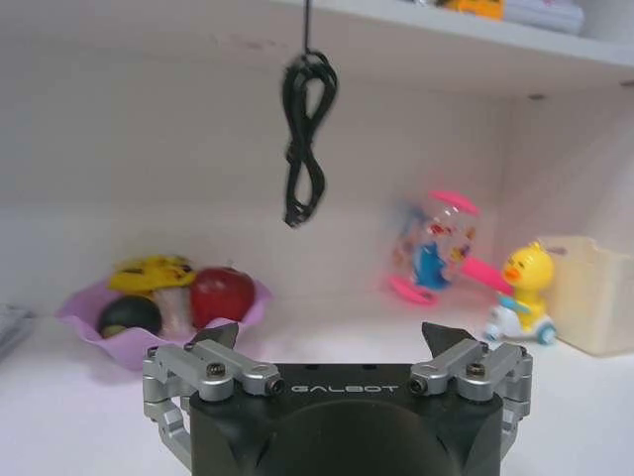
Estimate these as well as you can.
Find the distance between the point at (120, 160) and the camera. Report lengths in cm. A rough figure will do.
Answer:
47 cm
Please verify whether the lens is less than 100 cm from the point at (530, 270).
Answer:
yes
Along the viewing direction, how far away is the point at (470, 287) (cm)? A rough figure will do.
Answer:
67 cm
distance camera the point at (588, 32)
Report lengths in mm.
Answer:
525 mm
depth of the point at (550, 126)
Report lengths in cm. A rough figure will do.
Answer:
58 cm
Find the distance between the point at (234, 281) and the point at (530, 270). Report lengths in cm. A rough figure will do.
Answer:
34 cm
